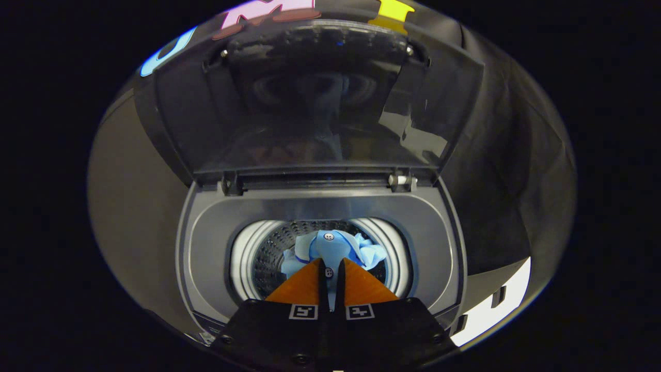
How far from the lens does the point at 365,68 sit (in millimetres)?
126

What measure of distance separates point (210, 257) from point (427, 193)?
1.218ft

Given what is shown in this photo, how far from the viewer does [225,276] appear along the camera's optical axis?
0.626 feet

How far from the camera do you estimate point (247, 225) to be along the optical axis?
27.4cm

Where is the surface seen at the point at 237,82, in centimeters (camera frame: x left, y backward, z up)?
(10.8, -12.0, 13.3)

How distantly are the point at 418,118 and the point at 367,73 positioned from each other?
3.65 inches

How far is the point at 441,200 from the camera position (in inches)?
9.48

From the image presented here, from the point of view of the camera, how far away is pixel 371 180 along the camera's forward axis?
252mm

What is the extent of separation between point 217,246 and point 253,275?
0.279 feet

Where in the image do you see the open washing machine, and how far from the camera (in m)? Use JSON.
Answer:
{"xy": [207, 242], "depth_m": 0.181}

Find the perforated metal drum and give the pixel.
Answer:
(271, 245)

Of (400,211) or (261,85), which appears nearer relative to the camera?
(261,85)

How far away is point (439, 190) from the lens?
0.832 feet

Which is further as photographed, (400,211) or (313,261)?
(400,211)

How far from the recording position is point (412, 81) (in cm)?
13.5

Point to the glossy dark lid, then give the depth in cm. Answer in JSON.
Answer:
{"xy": [320, 97], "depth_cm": 15.4}

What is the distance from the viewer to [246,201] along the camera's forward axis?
221mm

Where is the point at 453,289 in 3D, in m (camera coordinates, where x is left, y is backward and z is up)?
(-0.171, -0.145, -0.168)

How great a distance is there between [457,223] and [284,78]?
320mm

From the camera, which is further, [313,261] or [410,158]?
[410,158]
